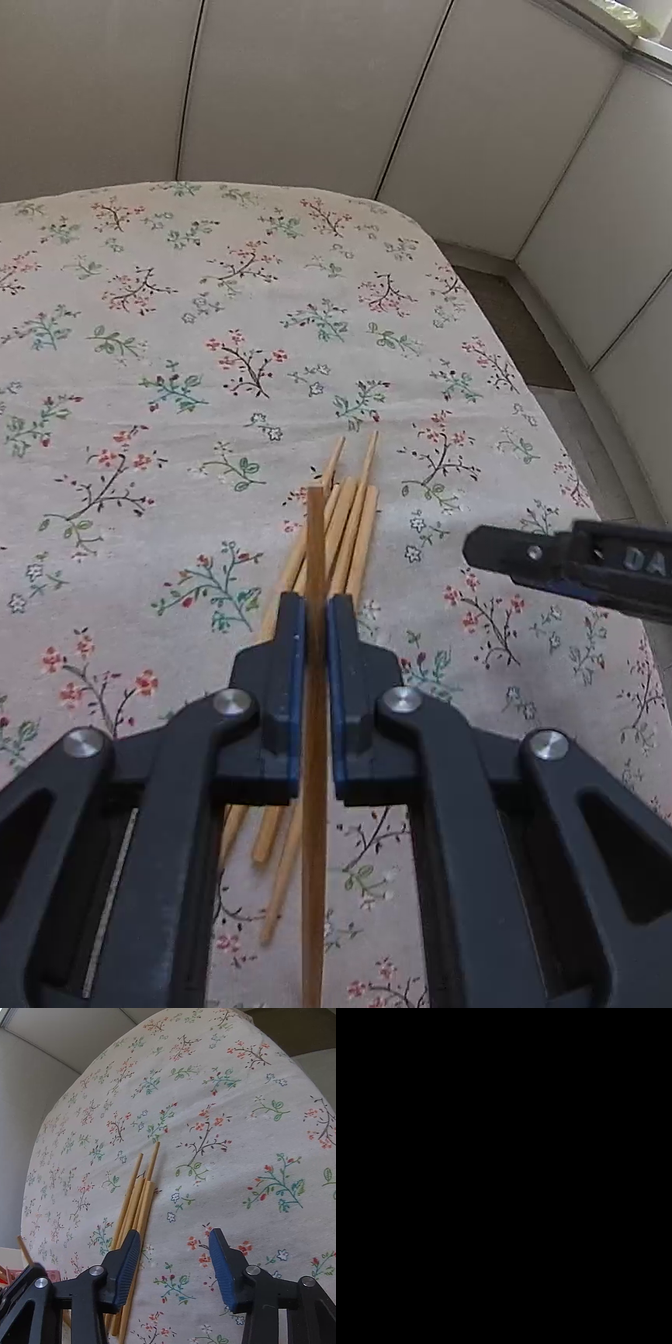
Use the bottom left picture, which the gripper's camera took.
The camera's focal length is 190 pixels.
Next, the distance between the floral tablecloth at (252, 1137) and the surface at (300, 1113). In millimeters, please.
approx 50 millimeters
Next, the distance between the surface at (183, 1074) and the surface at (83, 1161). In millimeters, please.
approx 195 millimeters
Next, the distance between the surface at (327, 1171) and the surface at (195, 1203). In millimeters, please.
approx 111 millimeters
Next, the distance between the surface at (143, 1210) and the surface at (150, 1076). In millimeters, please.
approx 186 millimeters
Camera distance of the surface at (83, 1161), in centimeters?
28.3 centimeters or so.
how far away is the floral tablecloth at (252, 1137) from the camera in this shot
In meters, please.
The floral tablecloth at (252, 1137) sits about 0.147 meters away.
